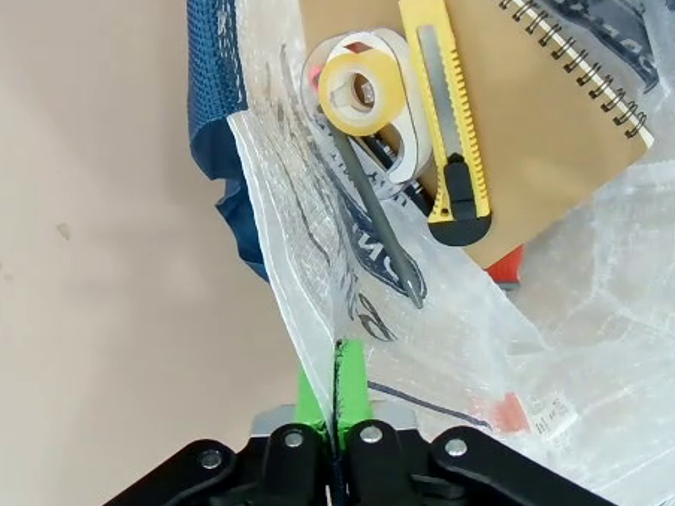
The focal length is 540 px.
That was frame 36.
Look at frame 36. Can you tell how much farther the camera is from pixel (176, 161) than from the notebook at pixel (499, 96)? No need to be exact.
9 centimetres
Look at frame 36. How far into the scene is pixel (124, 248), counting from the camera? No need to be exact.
34 centimetres
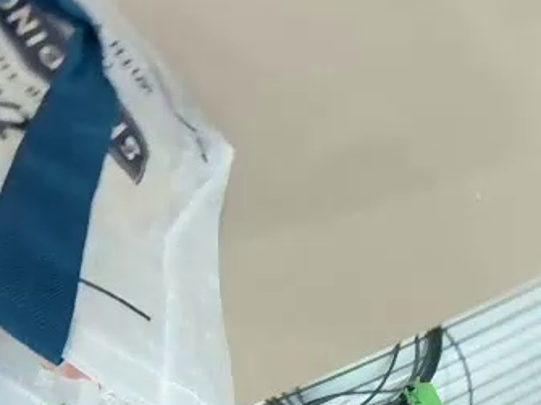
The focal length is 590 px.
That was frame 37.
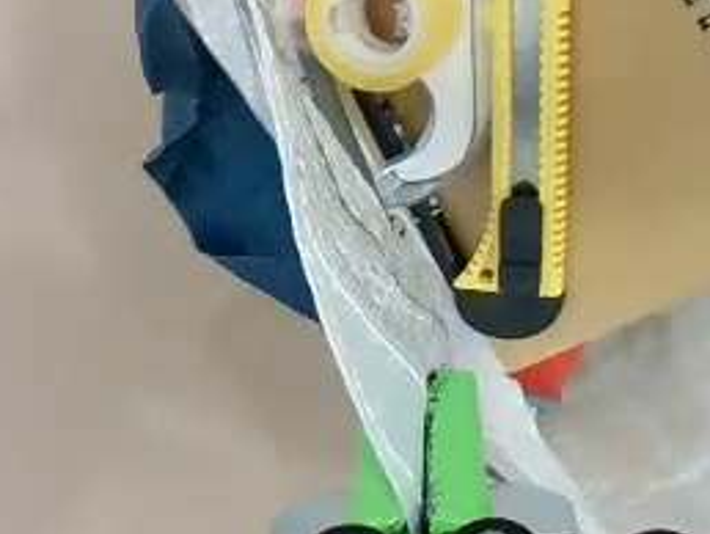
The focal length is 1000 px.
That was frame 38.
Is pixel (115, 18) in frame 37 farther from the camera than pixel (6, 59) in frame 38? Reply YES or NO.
YES
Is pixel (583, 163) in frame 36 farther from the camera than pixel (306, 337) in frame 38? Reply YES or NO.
NO
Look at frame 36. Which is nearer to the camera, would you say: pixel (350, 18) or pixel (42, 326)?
pixel (350, 18)
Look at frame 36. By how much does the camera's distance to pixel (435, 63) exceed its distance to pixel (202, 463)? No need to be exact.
16 centimetres
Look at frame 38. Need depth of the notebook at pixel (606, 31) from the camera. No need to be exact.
27 centimetres
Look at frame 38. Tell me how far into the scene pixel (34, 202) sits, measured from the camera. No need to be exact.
36 centimetres
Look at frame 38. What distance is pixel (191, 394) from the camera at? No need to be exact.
38 centimetres
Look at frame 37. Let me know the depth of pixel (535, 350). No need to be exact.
76 centimetres
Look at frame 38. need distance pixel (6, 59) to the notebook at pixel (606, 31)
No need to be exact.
21 centimetres
